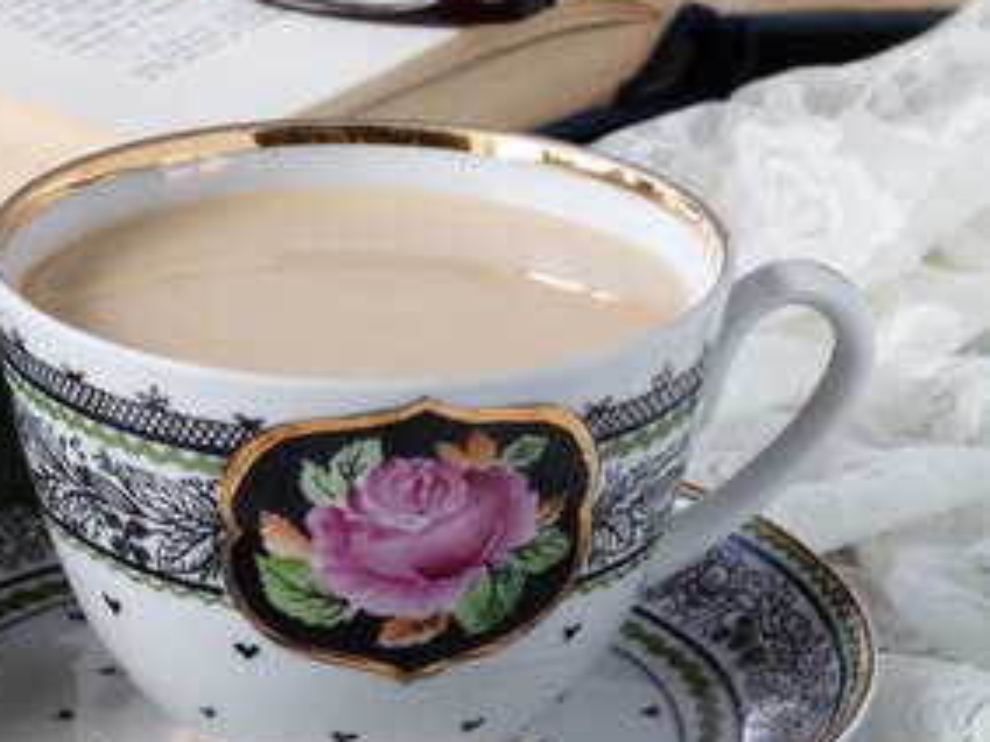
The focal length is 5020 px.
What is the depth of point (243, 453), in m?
0.61
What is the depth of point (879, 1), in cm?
89.9
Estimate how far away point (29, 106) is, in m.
0.80
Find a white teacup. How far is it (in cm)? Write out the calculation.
Pixel: (386, 467)
Edge pixels: (50, 516), (862, 383)
Size in the image = sqrt((862 - 50)^2 + (516 - 383)^2) = 823 px
Physical size: about 10.2 cm
Depth = focal length * physical size / size in the image = 5020 * 10.2 / 823 = 62.2 cm
